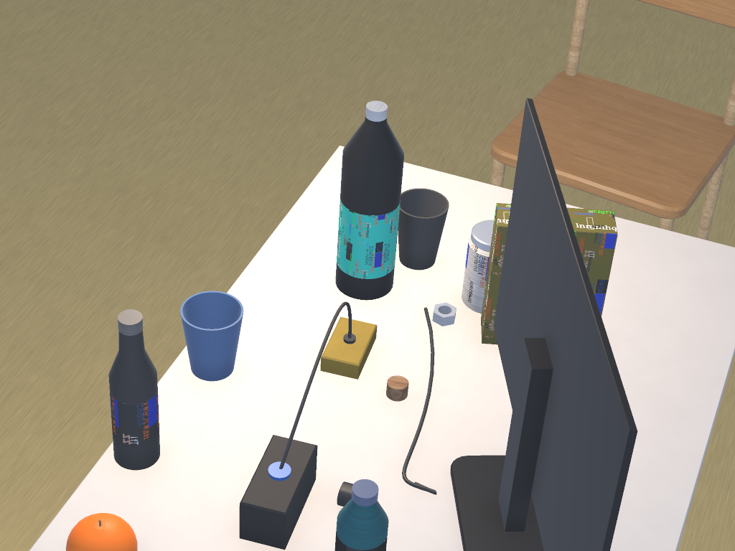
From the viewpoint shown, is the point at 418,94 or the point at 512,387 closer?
the point at 512,387

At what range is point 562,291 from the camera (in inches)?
65.23

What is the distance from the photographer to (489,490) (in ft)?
6.28

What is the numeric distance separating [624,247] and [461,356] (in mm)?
399

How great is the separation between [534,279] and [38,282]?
1886mm

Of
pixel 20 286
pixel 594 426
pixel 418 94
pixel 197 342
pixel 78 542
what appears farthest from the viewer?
pixel 418 94

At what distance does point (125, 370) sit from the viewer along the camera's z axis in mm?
1828

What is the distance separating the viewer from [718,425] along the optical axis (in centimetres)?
317.4

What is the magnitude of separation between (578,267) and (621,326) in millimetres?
655

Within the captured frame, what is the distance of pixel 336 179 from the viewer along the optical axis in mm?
2479

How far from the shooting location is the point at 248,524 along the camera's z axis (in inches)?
71.44

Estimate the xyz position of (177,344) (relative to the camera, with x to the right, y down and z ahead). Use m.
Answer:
(-0.420, 0.152, 3.284)

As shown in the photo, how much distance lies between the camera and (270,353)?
2.12 metres

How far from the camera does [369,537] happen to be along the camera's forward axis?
66.43 inches

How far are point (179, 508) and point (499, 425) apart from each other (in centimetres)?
45.5

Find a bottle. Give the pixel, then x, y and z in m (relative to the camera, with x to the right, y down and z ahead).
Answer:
(369,208), at (0.003, -0.096, 2.125)

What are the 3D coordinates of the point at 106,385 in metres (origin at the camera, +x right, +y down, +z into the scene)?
(-0.555, 0.235, 3.163)

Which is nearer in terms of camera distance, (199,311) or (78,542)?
(78,542)
